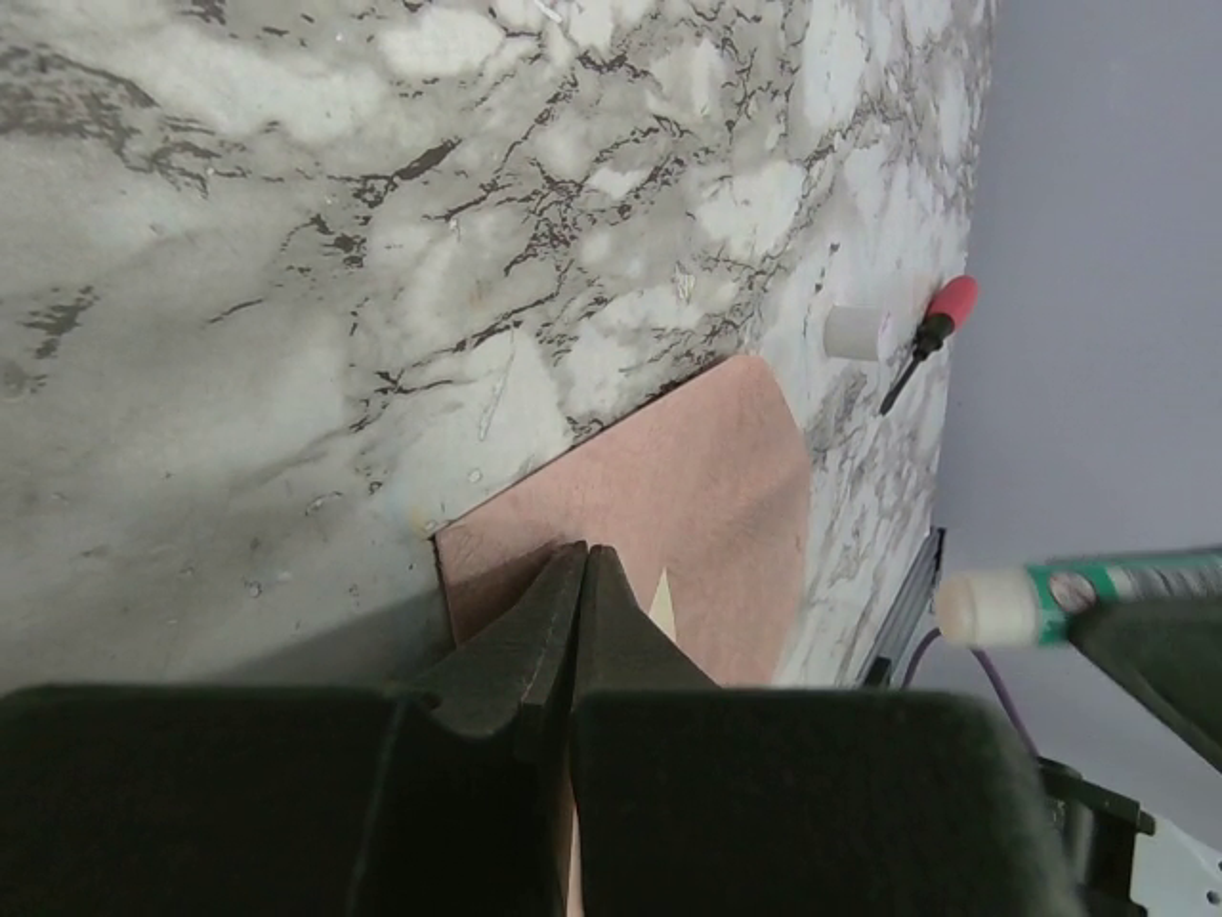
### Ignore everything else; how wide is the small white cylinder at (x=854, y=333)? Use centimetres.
1.9

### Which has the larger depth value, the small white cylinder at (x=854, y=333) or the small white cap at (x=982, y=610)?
small white cylinder

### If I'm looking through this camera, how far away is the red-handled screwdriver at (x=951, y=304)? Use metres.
0.468

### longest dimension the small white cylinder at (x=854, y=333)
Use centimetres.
2.6

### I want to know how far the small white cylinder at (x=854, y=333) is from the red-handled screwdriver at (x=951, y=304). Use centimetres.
22.8

